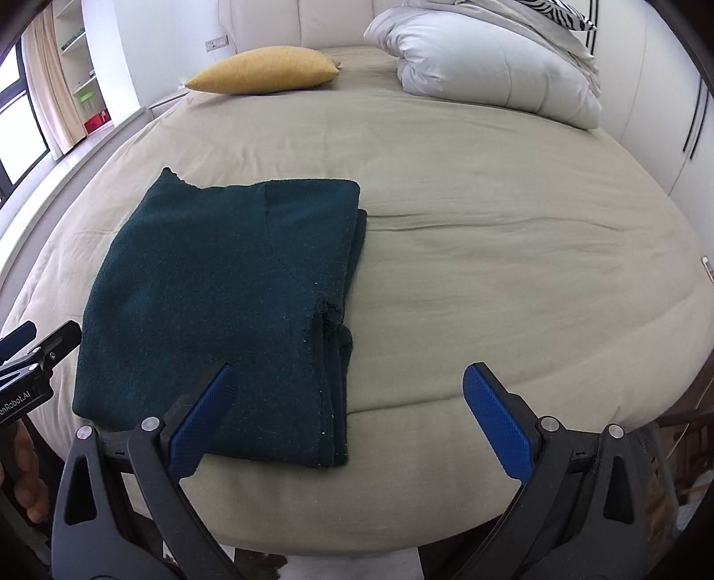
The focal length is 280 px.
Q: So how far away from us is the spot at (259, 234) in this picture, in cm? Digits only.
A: 20.5
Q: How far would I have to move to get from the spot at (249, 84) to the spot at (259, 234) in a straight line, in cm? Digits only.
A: 59.5
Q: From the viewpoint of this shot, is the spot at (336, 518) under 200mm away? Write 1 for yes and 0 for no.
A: 1
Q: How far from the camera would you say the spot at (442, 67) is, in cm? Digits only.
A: 41.7
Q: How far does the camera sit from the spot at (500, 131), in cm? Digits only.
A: 37.3
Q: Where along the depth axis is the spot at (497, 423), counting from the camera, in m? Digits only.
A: 0.074
